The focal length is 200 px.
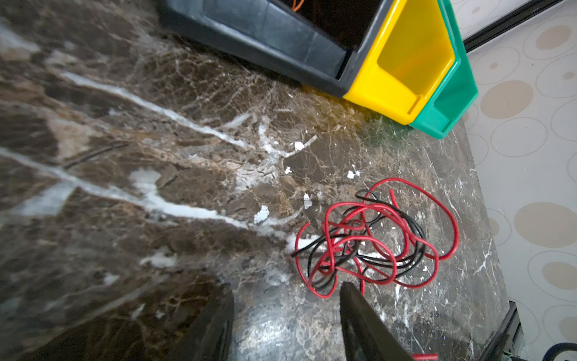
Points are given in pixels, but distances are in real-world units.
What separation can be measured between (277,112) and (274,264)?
9.6 cm

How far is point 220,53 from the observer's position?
12.6cm

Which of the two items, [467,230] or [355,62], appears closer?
[355,62]

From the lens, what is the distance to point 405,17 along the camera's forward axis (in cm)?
22.1

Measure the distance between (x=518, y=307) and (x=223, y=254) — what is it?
81.3cm

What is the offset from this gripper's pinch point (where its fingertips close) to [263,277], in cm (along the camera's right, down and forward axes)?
(-1.2, 0.0, 2.0)

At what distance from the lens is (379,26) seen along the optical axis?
0.422ft

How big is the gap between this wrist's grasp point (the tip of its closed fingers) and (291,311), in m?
0.035

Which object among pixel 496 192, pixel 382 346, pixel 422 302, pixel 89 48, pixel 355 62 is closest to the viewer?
pixel 382 346

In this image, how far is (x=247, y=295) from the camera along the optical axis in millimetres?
106

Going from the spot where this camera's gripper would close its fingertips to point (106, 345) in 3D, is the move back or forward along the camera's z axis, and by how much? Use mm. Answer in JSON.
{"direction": "back", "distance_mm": 22}

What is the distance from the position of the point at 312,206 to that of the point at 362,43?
107 millimetres

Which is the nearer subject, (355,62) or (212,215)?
(212,215)

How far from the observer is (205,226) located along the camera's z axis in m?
0.101

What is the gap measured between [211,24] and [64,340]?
0.122 metres

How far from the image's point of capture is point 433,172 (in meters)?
0.334

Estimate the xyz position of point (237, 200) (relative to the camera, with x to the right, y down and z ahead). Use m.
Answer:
(-0.027, 0.011, 0.114)

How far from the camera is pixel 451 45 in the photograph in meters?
0.196

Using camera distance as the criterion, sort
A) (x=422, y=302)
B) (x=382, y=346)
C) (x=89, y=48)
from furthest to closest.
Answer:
(x=422, y=302), (x=89, y=48), (x=382, y=346)

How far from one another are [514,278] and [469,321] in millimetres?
411

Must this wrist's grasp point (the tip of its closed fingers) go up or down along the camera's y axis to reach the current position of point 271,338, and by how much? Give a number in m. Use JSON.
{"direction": "down", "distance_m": 0.029}

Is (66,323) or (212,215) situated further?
(212,215)

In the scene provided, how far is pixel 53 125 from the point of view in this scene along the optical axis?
7.5 cm

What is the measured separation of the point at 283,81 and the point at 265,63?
4.7 cm

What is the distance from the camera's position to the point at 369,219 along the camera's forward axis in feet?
0.624

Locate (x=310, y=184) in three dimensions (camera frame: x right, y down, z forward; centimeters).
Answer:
(1.8, 0.3, 15.2)

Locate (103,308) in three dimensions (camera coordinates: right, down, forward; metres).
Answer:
(-0.067, 0.044, 0.074)
